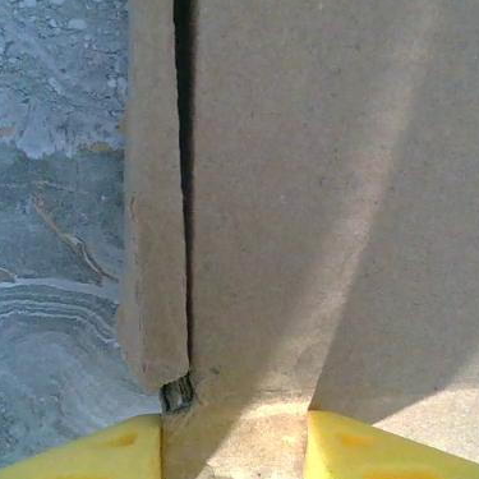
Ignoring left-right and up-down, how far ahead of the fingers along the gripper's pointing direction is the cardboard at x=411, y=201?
0.02 metres
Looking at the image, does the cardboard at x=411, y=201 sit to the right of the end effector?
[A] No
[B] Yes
B
